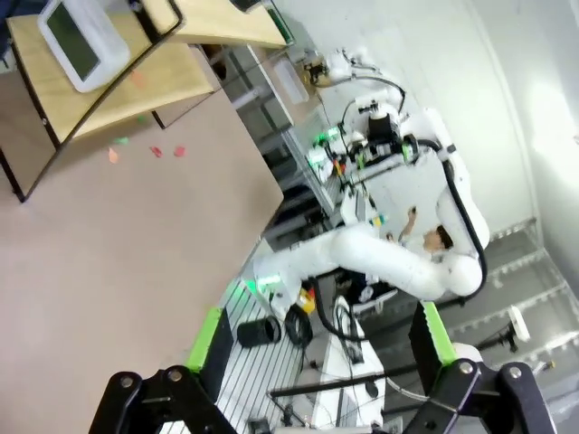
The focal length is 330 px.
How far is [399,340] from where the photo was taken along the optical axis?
10.453 feet

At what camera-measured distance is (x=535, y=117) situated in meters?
2.341

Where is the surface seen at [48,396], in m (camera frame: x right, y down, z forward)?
(-0.308, 0.221, 0.292)

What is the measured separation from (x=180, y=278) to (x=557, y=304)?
10.653 ft

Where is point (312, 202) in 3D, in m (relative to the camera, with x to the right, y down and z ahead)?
(0.162, -0.152, 2.449)

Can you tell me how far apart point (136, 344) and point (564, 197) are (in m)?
3.354

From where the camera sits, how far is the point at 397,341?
125.63 inches

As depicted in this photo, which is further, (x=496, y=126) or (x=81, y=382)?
(x=496, y=126)

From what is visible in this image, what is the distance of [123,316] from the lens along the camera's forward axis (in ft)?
1.496

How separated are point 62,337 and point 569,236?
11.893ft

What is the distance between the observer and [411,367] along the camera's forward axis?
0.607m

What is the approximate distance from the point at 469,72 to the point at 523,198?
1.625 m

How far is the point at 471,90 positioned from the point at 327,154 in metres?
2.097

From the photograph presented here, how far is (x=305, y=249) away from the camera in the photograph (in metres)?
0.998

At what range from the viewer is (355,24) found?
288.8cm

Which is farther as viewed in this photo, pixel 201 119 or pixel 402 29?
pixel 402 29

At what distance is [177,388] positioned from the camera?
0.281ft

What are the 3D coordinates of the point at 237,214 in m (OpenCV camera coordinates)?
(-0.140, -0.020, 0.853)

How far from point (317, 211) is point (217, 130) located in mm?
1273

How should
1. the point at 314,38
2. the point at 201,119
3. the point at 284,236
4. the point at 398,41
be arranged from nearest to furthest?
the point at 201,119
the point at 284,236
the point at 398,41
the point at 314,38

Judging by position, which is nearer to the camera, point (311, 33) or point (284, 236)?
point (284, 236)

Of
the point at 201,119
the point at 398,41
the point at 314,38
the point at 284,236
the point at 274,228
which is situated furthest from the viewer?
the point at 314,38

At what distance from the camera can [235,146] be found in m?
0.972
